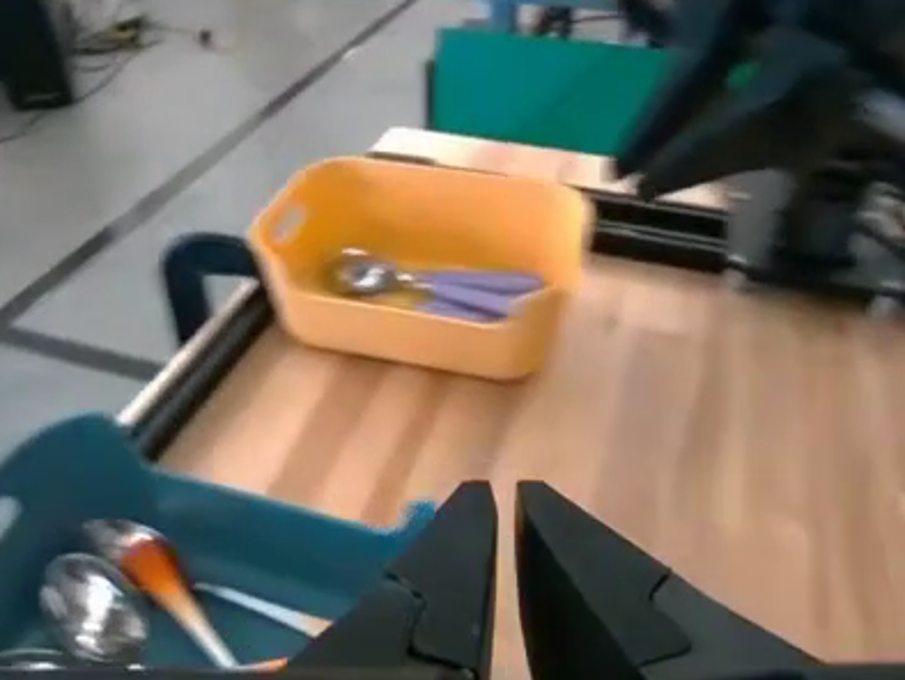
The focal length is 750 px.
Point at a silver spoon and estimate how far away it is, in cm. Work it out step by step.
Position in the image: (90, 607)
Endpoints: (42, 608), (138, 608)
Size in the image = 138 - 42 = 96 px
Actual size ≈ 4.1 cm
Distance from the camera = focal length × actual size / size in the image = 750 × 4.1 / 96 = 32.0 cm
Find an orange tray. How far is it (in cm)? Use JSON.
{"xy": [430, 217], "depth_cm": 54.8}
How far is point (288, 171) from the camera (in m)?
2.583
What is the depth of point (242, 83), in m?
3.206
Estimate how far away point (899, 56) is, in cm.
25.5
